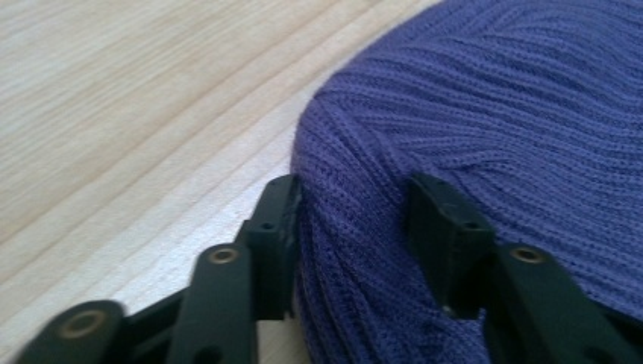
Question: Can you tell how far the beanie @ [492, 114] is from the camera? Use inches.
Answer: 4.6

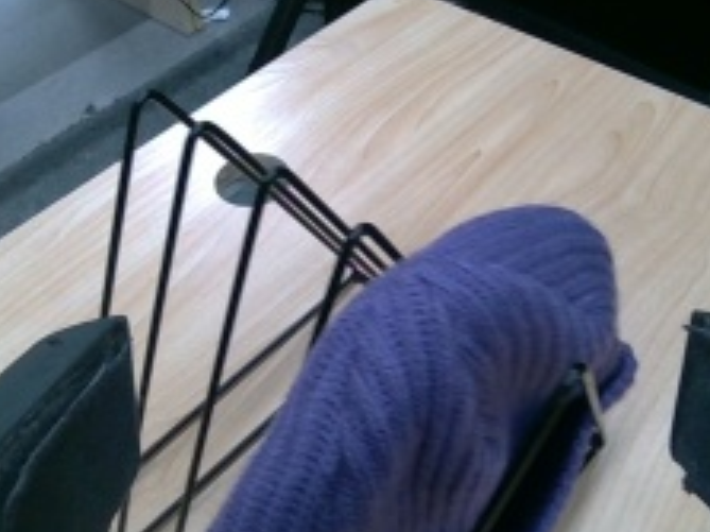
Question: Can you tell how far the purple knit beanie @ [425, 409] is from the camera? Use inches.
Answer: 5.9

